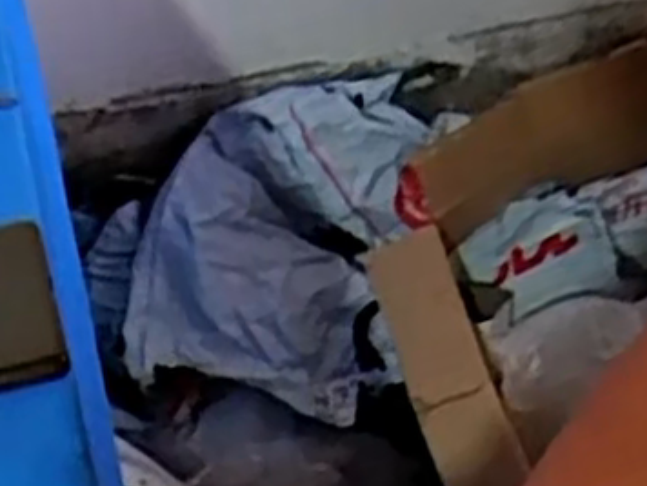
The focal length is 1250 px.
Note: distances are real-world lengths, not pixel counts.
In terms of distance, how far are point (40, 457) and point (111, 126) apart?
66.0 cm

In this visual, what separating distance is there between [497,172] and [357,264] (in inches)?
7.41

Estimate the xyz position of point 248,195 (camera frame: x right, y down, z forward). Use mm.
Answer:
(-62, -38, 1020)

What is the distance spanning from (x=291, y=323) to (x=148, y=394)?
0.13m

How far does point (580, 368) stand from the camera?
0.97 metres

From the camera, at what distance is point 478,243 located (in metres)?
1.03

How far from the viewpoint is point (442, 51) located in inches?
42.42

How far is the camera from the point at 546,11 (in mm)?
1082

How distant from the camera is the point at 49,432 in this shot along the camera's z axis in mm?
417

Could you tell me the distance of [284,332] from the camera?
40.57 inches

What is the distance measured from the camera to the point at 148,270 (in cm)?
101.8

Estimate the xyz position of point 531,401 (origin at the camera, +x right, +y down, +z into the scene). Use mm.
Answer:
(161, 123, 970)

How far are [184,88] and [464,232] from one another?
0.843 ft

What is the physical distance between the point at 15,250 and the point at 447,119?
674mm

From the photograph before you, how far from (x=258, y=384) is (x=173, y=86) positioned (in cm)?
25.4

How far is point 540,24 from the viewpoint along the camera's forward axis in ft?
3.57

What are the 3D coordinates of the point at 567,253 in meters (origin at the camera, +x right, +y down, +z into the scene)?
(0.200, 0.010, 1.036)

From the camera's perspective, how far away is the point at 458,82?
1.10m
